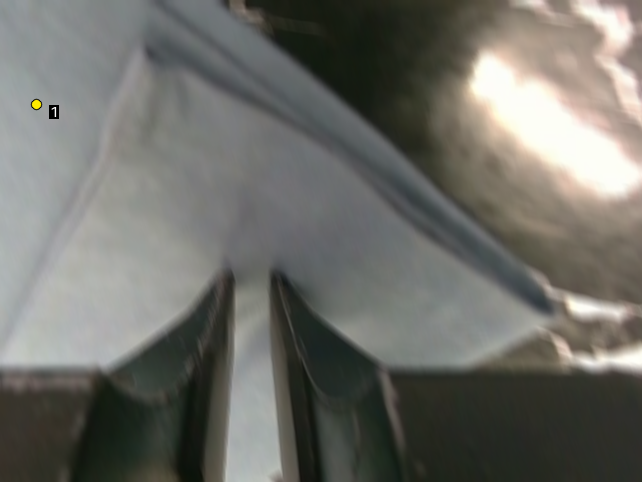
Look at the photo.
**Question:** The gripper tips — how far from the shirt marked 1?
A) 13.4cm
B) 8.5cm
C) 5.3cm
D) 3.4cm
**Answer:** B)

